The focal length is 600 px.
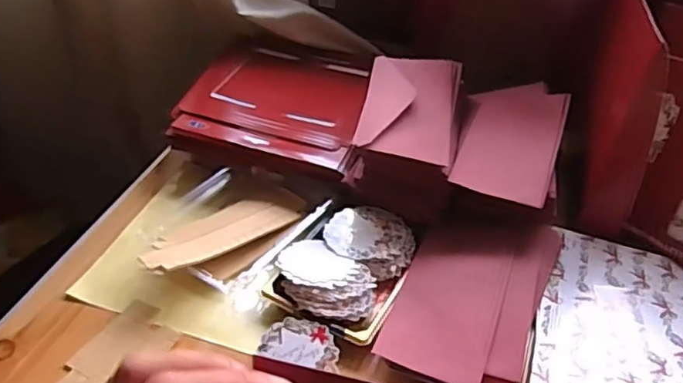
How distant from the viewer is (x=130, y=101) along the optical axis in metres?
1.024

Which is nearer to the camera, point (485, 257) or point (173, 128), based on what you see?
point (485, 257)

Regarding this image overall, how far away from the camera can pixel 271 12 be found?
31.28 inches

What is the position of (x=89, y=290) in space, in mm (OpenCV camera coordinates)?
(-232, 92, 570)

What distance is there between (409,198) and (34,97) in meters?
0.793

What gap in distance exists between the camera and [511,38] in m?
0.761

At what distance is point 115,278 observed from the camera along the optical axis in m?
0.581

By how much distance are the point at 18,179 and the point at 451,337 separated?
1012mm

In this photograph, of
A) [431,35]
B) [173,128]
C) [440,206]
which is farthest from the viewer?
[431,35]

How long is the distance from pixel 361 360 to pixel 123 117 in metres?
0.723

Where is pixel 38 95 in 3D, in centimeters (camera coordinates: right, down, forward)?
(-52.9, -16.9, 108.3)

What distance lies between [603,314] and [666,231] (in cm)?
13.4

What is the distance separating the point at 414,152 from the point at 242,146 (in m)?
0.195

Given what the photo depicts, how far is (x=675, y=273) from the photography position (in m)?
0.579

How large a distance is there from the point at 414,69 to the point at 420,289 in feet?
0.856

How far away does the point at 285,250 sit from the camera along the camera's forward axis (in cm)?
58.1

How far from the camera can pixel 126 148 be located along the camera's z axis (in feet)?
3.613

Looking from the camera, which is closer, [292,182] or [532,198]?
[532,198]

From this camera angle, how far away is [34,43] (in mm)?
1015

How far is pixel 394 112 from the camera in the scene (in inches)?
24.67

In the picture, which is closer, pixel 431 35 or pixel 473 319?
pixel 473 319

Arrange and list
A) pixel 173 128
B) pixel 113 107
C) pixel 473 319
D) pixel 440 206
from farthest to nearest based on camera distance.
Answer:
pixel 113 107 > pixel 173 128 > pixel 440 206 > pixel 473 319

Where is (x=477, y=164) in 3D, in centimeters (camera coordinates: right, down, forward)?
(13.6, -2.7, 60.0)
